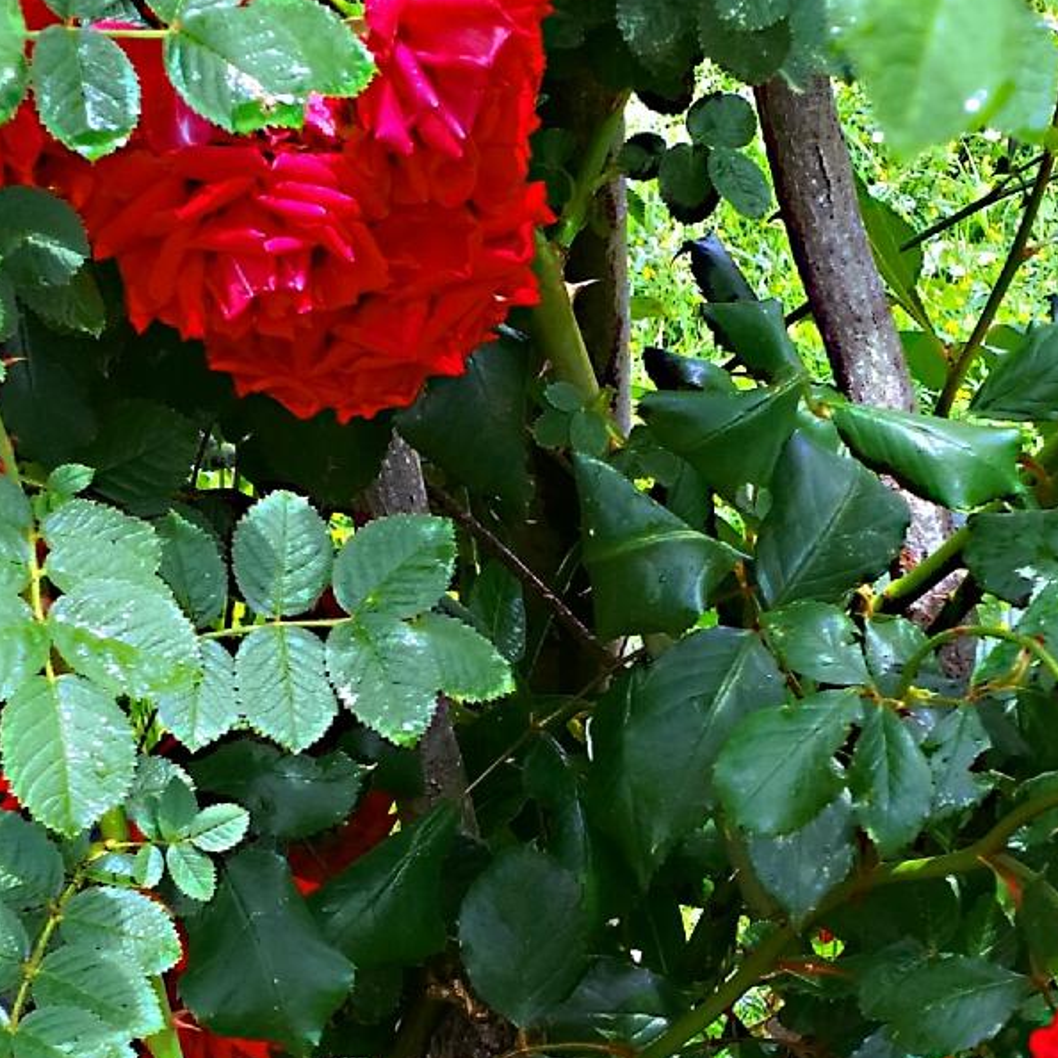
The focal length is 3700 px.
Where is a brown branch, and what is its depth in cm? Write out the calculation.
Pixel: (841, 264)
Endpoints: (786, 86), (927, 553)
Apparent size = √((927 − 786)² + (553 − 86)²) = 488 px
True size ≈ 14.0 cm
Depth = focal length × true size / apparent size = 3700 × 14.0 / 488 = 106.1 cm
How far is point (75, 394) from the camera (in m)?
0.847
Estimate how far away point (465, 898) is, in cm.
95.5
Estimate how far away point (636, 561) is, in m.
0.913
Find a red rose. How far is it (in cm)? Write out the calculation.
Pixel: (351, 200)
Endpoints: (173, 328), (547, 9)
Apparent size = √((547 − 173)² + (328 − 9)²) = 492 px
True size ≈ 10.1 cm
Depth = focal length × true size / apparent size = 3700 × 10.1 / 492 = 76.0 cm
